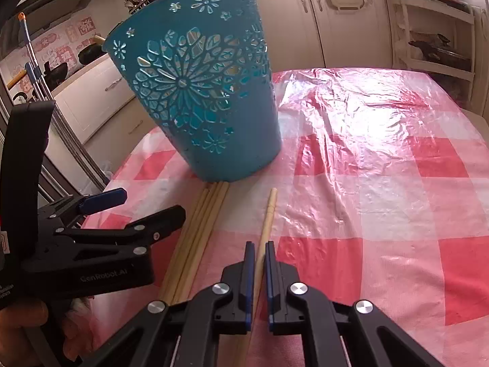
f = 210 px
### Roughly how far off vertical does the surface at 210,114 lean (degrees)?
6°

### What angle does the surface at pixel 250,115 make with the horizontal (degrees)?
83°

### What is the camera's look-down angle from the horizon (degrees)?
42°

